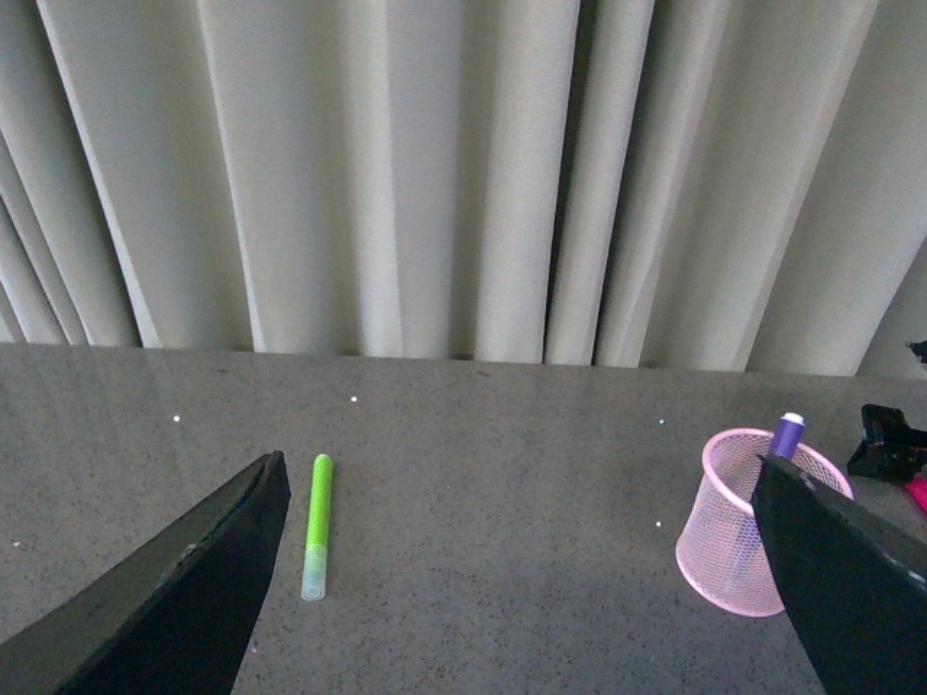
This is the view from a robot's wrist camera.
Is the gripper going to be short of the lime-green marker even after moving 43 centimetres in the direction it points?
nope
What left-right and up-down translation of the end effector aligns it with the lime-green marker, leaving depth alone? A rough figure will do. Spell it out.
left twelve centimetres, then down twenty-five centimetres
